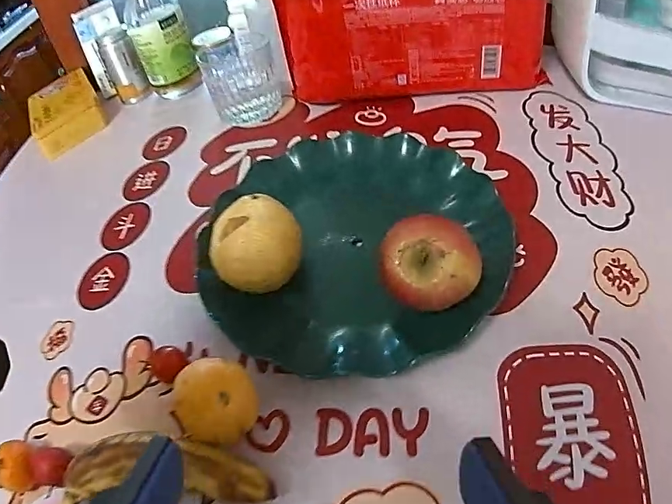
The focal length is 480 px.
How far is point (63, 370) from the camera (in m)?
0.353
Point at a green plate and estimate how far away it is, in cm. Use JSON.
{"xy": [334, 321], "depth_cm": 33.1}
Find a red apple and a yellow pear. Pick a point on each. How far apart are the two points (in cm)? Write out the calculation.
Red apple: pixel (429, 258), depth ≈ 28.7 cm
Yellow pear: pixel (256, 237), depth ≈ 31.4 cm
Gap across the image ≈ 11.1 cm
Depth gap = 31.4 - 28.7 = 2.7 cm
Distance = √(gap across the image² + depth gap²) = √(11.1² + 2.7²) = 11.4 cm
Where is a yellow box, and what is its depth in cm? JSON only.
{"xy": [67, 114], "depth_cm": 52.8}
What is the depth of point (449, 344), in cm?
28.7
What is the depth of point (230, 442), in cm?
27.3
